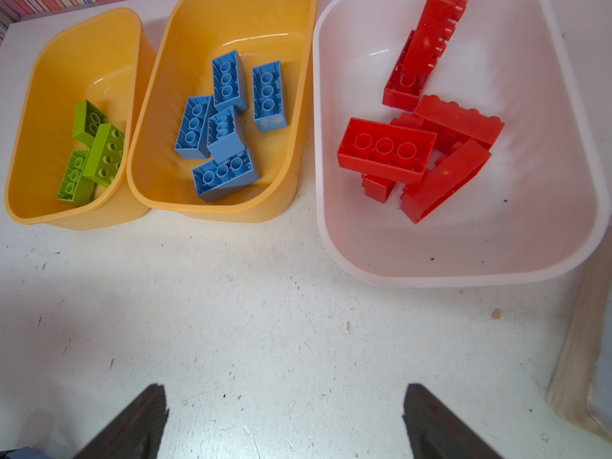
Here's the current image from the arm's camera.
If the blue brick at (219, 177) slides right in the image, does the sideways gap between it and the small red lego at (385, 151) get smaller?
yes
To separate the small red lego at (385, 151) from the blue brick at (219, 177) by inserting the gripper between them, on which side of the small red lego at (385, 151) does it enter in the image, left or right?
left
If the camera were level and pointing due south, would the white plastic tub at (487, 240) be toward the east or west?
west
